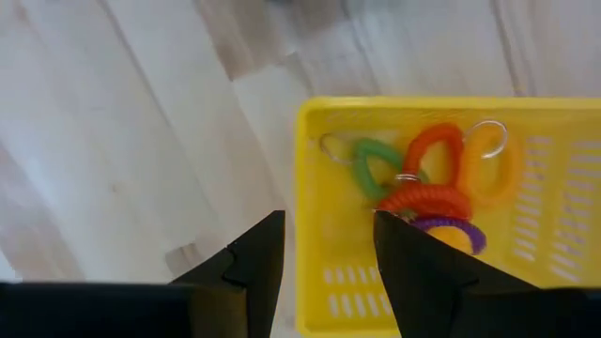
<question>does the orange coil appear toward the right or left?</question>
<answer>right</answer>
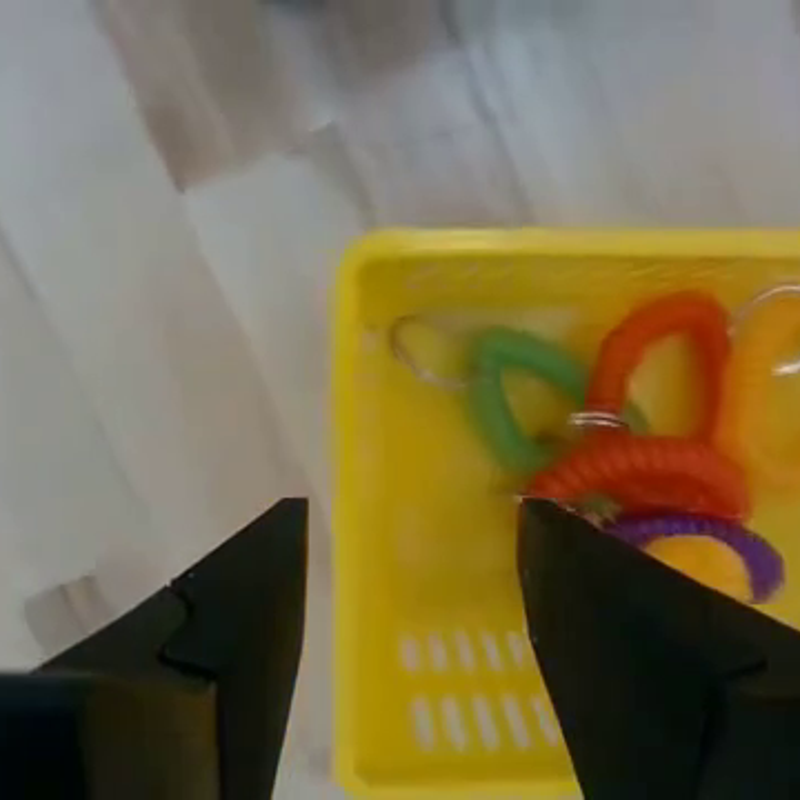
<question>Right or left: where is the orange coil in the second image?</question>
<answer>right</answer>
